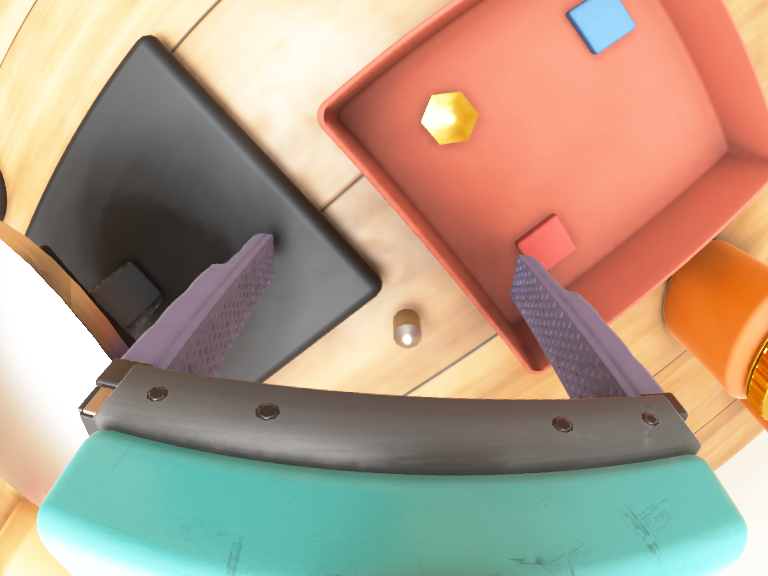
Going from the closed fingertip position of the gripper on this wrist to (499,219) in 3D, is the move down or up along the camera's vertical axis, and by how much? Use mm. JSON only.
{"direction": "up", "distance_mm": 29}

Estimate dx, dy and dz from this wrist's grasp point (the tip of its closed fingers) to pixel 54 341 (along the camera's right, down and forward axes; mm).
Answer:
(-108, 29, -115)

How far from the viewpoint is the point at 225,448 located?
0.201 ft

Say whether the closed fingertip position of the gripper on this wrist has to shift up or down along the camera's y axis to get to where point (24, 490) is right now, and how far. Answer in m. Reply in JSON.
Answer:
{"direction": "down", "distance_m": 0.127}

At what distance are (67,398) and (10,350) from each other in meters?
0.03

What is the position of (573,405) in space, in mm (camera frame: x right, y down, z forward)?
(41, 26, 78)

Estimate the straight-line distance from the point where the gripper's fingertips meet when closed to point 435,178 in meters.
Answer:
0.06

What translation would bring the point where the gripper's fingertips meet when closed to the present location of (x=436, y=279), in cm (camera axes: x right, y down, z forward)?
(2.7, 0.7, 4.3)

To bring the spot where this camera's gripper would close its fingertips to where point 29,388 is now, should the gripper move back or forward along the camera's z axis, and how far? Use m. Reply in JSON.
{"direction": "back", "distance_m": 0.105}

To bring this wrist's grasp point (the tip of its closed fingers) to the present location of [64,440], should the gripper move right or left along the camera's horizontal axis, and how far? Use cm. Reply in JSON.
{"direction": "left", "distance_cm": 13.2}

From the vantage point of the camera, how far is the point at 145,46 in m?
0.17

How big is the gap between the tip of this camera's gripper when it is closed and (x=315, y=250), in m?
0.05

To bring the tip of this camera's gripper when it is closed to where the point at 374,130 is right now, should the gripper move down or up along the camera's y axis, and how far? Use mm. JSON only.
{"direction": "up", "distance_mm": 75}

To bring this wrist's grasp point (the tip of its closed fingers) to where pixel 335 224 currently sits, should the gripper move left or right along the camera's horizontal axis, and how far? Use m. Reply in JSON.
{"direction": "left", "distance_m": 0.035}

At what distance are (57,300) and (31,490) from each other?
0.15 meters

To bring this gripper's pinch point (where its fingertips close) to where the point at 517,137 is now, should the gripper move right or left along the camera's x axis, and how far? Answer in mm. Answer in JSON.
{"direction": "right", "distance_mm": 70}

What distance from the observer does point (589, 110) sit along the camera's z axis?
0.654 feet

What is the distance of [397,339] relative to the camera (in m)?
0.24

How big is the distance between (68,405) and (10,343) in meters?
0.03

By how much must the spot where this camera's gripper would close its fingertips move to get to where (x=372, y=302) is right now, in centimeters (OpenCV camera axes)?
(-1.4, 2.2, 5.0)
